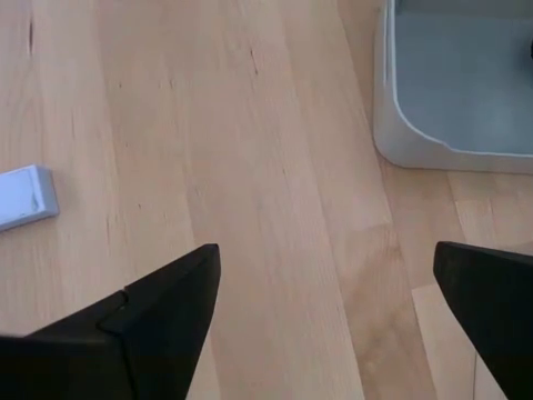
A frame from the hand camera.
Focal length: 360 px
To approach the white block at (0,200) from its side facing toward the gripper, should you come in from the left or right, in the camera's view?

Right.

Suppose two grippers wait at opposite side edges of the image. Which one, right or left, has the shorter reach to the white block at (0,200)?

Left.

